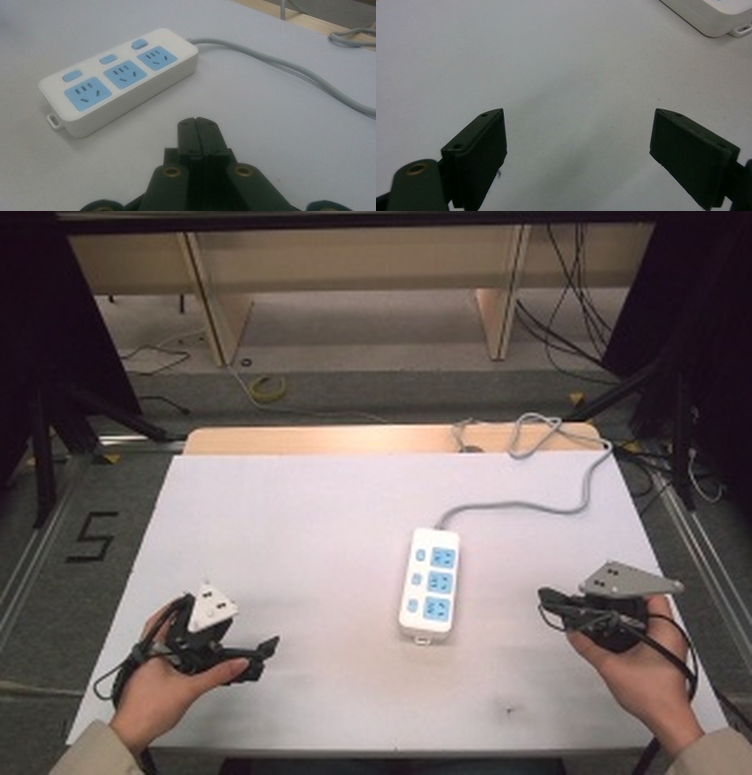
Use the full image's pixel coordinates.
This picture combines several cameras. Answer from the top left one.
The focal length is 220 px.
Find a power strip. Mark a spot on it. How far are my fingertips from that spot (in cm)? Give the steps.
Where the fingertips would meet: pixel (193, 133), depth ≈ 11.2 cm
Power strip: pixel (118, 80), depth ≈ 22.0 cm
Ahead = object depth − fingertip depth = 22.0 − 11.2 = 10.8 cm
Right of the fingertips ≈ -6.7 cm
Down from the fingertips ≈ -4.7 cm
Straight-line distance = √(ahead² + right² + down²) = √(10.8² + (-6.7)² + (-4.7)²) = 13.6 cm
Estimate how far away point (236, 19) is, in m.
0.364
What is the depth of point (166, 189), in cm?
6.5
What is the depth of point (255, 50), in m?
0.301
